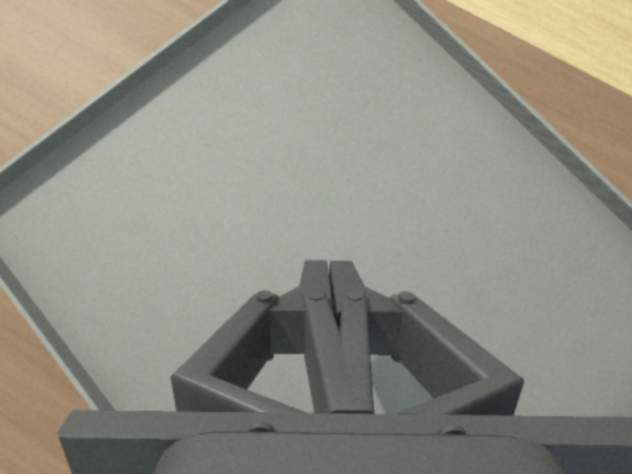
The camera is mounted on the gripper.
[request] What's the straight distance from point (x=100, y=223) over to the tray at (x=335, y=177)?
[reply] 114 mm
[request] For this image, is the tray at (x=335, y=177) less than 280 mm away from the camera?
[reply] yes
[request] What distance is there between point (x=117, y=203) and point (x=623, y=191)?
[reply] 245 mm
